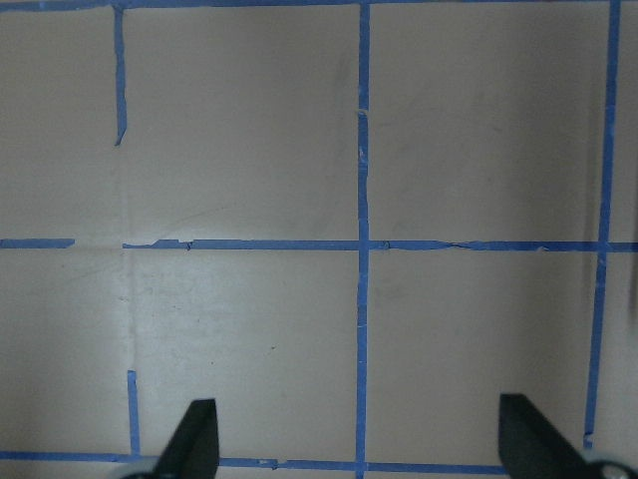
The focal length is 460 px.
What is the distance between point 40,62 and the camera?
465 millimetres

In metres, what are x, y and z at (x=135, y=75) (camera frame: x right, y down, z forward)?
(-0.186, -0.164, 0.462)

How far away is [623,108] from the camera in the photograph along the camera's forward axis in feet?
1.463

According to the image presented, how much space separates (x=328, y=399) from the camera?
0.492m

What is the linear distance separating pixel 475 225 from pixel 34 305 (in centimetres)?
46.9

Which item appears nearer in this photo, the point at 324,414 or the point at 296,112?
the point at 296,112

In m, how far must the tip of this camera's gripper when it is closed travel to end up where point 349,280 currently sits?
0.318

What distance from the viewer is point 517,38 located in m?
0.443

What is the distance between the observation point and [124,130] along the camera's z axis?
469mm

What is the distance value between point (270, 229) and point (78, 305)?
223 mm

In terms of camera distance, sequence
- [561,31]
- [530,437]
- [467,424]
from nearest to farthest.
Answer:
[530,437] < [561,31] < [467,424]

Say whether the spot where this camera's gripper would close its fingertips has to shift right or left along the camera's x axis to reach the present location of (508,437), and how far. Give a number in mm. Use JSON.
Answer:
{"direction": "right", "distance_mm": 44}

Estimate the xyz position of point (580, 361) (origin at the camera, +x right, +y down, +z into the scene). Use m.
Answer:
(0.267, 0.126, 0.476)

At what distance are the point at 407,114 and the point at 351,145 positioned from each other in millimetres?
62

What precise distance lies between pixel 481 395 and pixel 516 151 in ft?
0.829

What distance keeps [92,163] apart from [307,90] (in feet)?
0.761

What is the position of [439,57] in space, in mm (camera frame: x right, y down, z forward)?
(114, -176, 448)

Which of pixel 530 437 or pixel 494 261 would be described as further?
pixel 494 261

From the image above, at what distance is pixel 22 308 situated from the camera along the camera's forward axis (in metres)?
0.495

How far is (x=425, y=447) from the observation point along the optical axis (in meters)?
0.494

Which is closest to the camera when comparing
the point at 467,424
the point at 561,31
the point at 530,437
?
the point at 530,437

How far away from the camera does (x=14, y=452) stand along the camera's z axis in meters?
0.515

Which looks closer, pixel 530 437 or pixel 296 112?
pixel 530 437

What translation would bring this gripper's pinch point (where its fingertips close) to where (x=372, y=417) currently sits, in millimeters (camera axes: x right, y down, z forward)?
(43, 131, 332)

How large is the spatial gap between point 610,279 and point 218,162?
0.412m

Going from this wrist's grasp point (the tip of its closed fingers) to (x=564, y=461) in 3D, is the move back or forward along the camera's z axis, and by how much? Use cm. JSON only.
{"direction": "back", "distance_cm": 5.1}

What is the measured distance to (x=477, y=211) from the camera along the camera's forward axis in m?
0.463
